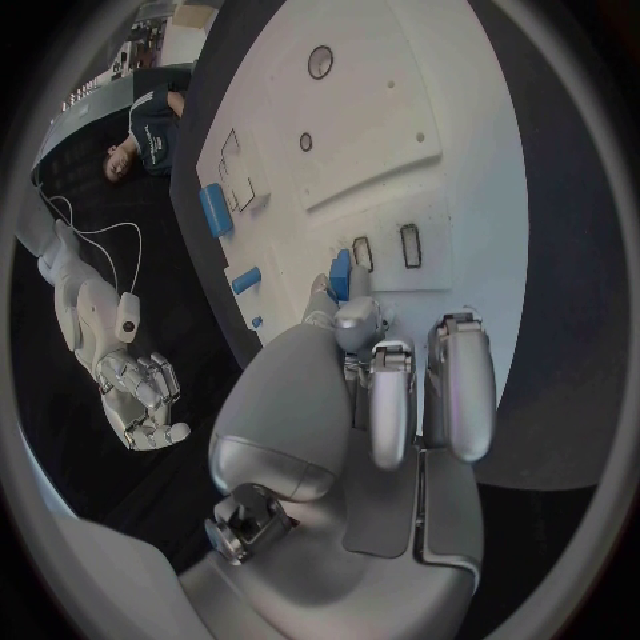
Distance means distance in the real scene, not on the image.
the spot at [187, 459] / the spot at [320, 199] distance	103.3 cm
the spot at [322, 215] / the spot at [259, 138] distance	10.2 cm
the spot at [288, 148] / the spot at [332, 243] distance	7.8 cm
